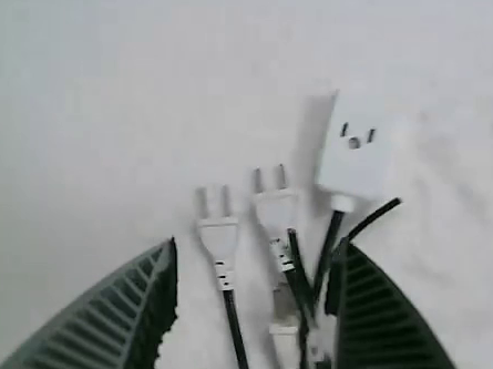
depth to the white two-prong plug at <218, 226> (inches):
10.3
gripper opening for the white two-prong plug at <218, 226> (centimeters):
2.0
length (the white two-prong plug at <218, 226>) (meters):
0.046
